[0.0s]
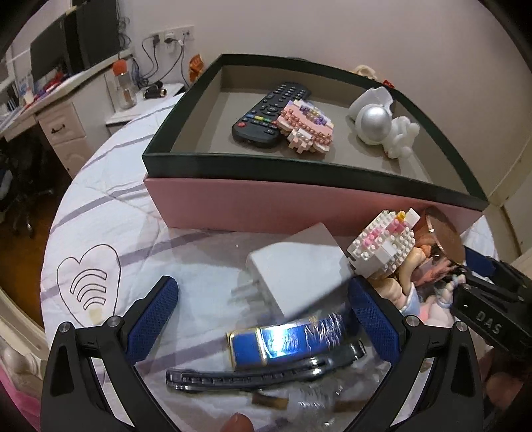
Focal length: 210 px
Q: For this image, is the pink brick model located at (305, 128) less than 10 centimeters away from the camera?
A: no
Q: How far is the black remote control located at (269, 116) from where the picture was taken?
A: 18.1 centimeters
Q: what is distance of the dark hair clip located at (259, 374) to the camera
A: 7.3 centimeters
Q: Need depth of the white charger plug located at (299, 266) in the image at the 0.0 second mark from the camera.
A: 10.1 centimeters
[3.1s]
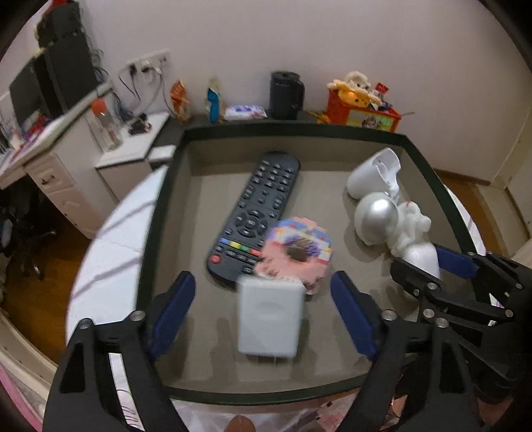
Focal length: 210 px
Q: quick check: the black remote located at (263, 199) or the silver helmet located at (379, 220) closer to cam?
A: the silver helmet
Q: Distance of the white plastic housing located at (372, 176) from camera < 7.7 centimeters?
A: no
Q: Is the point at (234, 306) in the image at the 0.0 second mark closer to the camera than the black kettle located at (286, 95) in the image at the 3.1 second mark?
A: yes
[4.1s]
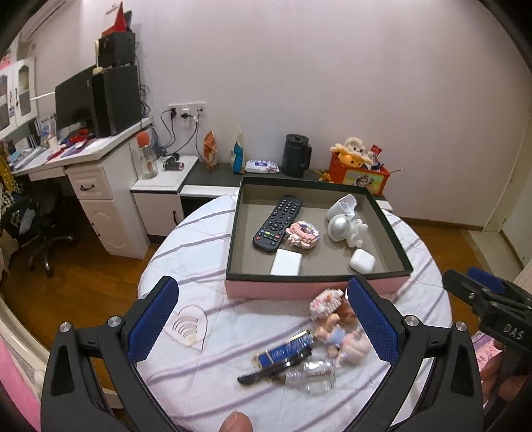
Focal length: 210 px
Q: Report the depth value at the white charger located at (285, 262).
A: 29.3 centimeters
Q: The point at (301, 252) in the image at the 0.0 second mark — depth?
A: 10.6 centimeters
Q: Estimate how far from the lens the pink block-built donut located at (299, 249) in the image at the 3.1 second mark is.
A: 14.5 centimeters
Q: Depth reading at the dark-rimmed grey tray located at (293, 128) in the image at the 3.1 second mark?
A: 20.5 centimeters
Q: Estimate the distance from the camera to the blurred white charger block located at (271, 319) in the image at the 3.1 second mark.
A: 12.2 centimeters
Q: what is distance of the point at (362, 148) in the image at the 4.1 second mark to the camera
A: 92.8 centimeters
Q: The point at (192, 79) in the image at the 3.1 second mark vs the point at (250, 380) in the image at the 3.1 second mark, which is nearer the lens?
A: the point at (250, 380) in the image at the 3.1 second mark
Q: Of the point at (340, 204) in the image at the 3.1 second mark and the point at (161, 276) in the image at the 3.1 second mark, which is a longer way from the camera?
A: the point at (340, 204) in the image at the 3.1 second mark
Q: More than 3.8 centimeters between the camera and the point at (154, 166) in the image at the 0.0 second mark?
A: yes
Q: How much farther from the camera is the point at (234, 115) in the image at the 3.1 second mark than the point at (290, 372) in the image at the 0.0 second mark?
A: 78.8 centimeters
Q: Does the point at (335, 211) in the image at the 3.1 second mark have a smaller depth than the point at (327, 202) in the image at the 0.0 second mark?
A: no
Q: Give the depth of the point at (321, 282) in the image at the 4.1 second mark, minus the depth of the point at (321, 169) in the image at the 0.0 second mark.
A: 15.6 centimeters
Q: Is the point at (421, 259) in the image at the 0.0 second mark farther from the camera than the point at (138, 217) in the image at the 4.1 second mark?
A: no
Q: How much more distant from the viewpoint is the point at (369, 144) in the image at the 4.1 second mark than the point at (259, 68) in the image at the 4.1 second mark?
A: 24.0 centimeters
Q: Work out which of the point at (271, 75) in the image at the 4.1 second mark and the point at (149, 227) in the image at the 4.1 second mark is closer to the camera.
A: the point at (271, 75) in the image at the 4.1 second mark
